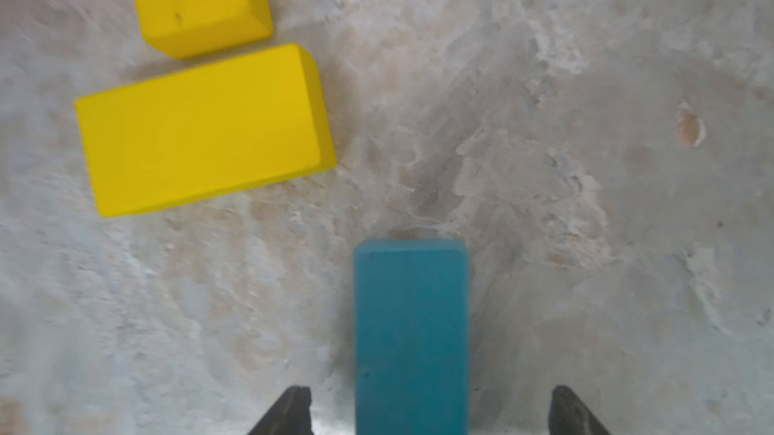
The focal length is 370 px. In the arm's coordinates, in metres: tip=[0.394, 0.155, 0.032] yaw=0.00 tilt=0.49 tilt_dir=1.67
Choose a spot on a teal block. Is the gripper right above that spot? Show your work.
Teal block: at (411, 356)
Going straight down, the gripper lands at: (427, 403)
Error right in the picture ~ -0.005 m
Error up in the picture ~ 0.012 m
Picture right, in the arm's axes = (cos(yaw), sin(yaw)) = (cos(0.00), sin(0.00)) = (1.000, 0.000)
Picture up, in the arm's axes = (-sin(yaw), cos(yaw)) = (0.000, 1.000)
Move = error right * picture right + error up * picture up = -0.005 * (1.000, 0.000) + 0.012 * (0.000, 1.000) = (-0.005, 0.012) m
Goal = tip + move = (0.394, 0.155) + (-0.005, 0.012) = (0.389, 0.167) m
Length of the move = sqrt((-0.005)**2 + 0.012**2) = 0.013 m
Lined up (within 0.02 m)? 0.013 < 0.02, so yes
